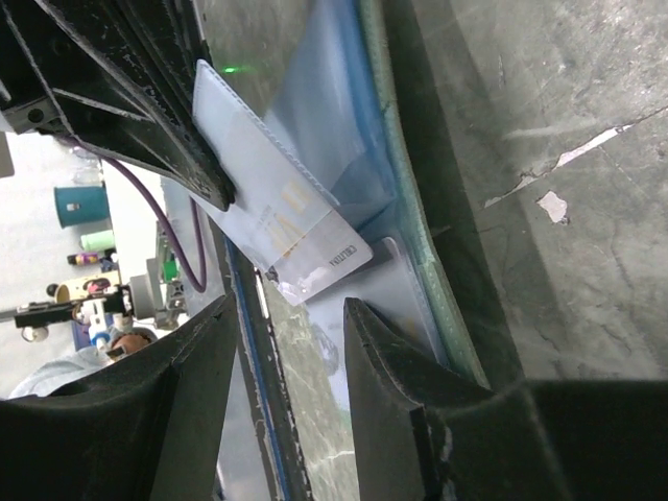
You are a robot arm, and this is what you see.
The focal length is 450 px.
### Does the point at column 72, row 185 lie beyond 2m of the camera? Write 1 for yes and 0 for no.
1

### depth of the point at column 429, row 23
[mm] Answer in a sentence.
The camera sees the point at column 429, row 23 at a depth of 137mm.

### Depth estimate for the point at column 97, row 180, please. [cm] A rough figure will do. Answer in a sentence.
The point at column 97, row 180 lies at roughly 268cm from the camera.

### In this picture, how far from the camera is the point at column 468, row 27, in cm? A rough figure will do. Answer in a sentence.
The z-distance from the camera to the point at column 468, row 27 is 12cm.

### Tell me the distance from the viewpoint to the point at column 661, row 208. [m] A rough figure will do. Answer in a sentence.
The z-distance from the camera to the point at column 661, row 208 is 0.09m.

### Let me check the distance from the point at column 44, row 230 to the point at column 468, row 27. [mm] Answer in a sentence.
Measured in 3D, the distance from the point at column 44, row 230 to the point at column 468, row 27 is 2993mm.

